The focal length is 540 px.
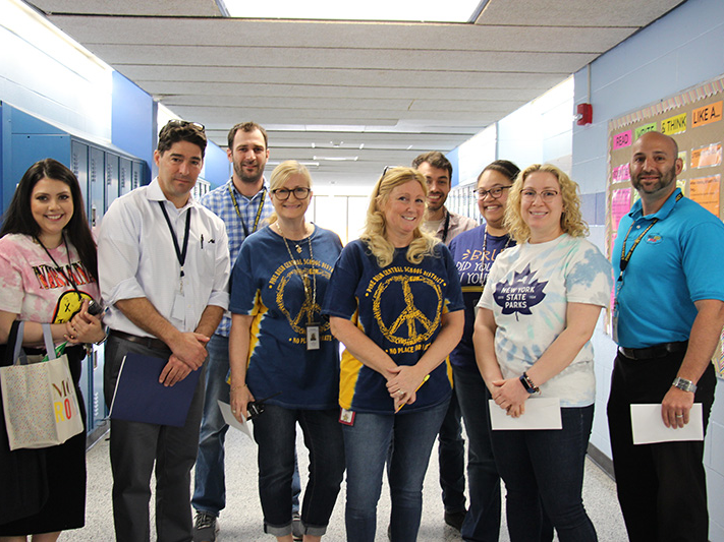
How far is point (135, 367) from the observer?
1749 millimetres

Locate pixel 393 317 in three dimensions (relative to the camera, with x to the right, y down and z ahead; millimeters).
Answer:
(99, 147, 1701)

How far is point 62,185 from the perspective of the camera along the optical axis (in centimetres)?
185

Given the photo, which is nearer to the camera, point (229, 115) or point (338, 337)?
point (338, 337)

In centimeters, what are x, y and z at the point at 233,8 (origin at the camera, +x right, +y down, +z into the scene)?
(-61, -125, 256)

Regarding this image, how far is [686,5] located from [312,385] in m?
2.33

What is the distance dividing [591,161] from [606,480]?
6.12ft

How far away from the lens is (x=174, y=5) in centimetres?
248

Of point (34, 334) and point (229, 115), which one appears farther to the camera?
point (229, 115)

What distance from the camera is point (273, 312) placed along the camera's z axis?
1828mm

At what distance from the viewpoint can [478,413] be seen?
2079 mm

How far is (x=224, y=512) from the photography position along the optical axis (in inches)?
103

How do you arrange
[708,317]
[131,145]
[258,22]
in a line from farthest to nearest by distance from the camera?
[131,145]
[258,22]
[708,317]

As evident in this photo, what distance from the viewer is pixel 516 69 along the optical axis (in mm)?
3444

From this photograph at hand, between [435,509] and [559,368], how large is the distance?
1.38 metres

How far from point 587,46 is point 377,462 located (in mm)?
2541

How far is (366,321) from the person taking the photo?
1.71 m

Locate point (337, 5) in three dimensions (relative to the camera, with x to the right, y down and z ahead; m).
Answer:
(-0.11, -1.25, 2.54)

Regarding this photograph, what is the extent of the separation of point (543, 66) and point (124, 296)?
9.37ft

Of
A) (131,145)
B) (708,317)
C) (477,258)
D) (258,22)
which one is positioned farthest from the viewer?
(131,145)

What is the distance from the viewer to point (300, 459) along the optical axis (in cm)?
334

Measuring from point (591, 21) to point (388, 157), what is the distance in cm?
588
